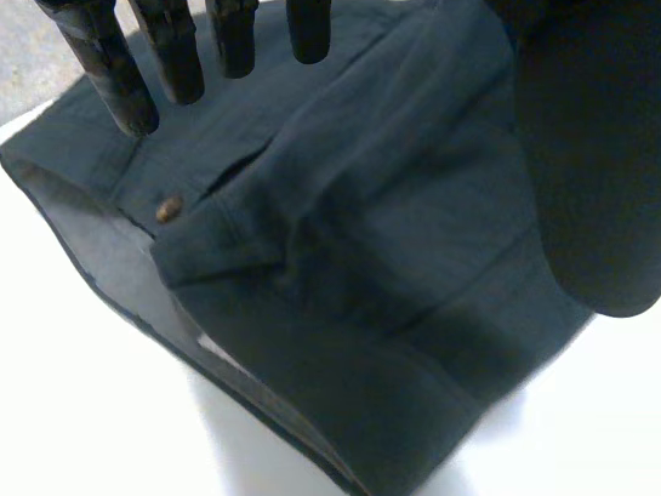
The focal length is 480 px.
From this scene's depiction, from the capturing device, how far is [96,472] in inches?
12.25

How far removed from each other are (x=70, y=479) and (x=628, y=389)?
36.5 centimetres

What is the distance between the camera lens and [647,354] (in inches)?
12.40

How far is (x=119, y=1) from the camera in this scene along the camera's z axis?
2.163ft

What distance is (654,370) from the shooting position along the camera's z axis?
30.9 centimetres

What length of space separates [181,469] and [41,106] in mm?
556

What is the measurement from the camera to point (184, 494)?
305 mm

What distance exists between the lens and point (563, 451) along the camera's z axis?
0.943 ft

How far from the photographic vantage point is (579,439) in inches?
11.43

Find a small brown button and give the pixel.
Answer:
(166, 206)

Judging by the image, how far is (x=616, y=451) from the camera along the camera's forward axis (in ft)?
0.930

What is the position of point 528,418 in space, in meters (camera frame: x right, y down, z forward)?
(0.124, 0.107, 0.300)

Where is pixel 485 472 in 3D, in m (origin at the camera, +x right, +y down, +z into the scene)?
(0.093, 0.134, 0.286)

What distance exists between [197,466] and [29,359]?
17.2cm

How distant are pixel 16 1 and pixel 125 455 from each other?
590mm

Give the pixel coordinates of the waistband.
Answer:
(309,399)

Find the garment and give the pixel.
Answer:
[371,249]
